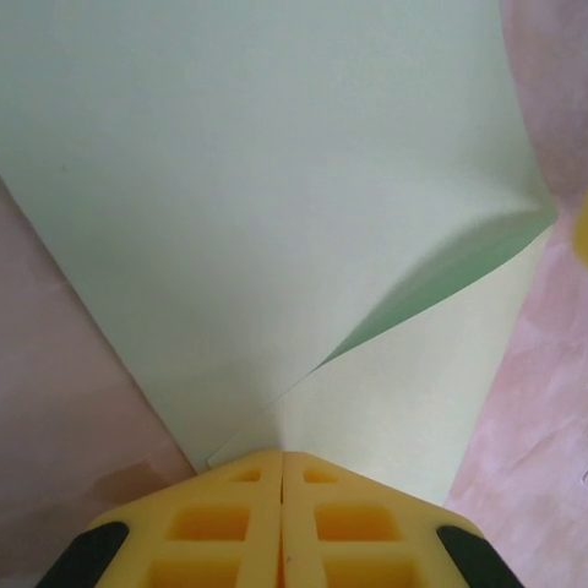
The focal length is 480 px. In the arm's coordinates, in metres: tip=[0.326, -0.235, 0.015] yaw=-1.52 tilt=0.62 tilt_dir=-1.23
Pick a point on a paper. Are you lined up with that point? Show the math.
Paper: at (251, 184)
Spot straight below the gripper: (279, 469)
Offset right in the image ≈ -0.006 m
Offset up in the image ≈ 0.054 m
Image right, in the arm's axes = (cos(yaw), sin(yaw)) = (cos(-1.52), sin(-1.52)) = (0.051, -0.999)
Image up, in the arm's axes = (-sin(yaw), cos(yaw)) = (0.999, 0.051)
Move = offset right · image right + offset up · image up = -0.006 · (0.051, -0.999) + 0.054 · (0.999, 0.051) = (0.054, 0.009) m
Target = tip + move = (0.326, -0.235) + (0.054, 0.009) = (0.380, -0.226) m
Distance to move = √(0.054² + 0.009²) = 0.055 m
Lined up (within 0.02 m)? 0.055 ≥ 0.02, so no
